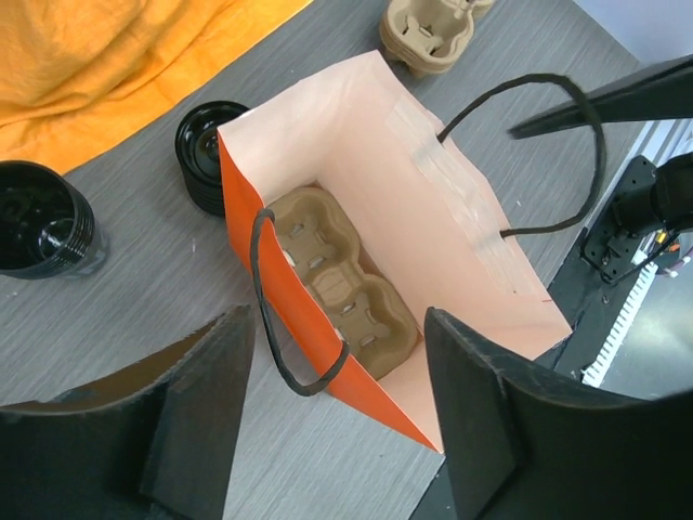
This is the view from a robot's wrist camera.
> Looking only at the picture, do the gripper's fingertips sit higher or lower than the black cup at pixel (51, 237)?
lower
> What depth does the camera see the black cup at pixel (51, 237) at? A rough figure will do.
40 cm
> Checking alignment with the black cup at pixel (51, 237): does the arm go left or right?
left
